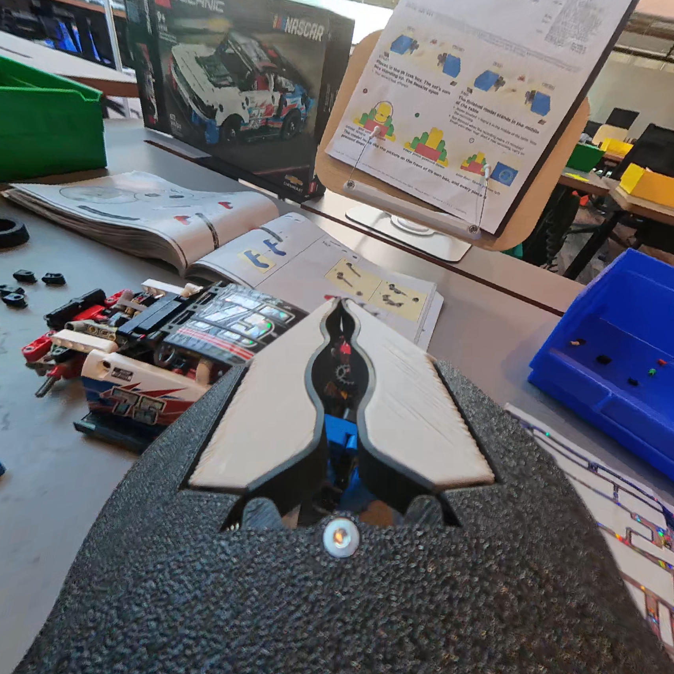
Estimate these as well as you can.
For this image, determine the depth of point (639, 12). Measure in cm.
430.0
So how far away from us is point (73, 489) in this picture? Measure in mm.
182
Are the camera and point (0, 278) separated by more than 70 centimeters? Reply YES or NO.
NO
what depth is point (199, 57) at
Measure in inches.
22.9
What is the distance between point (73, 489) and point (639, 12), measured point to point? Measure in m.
7.594
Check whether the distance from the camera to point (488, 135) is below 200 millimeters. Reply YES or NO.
NO
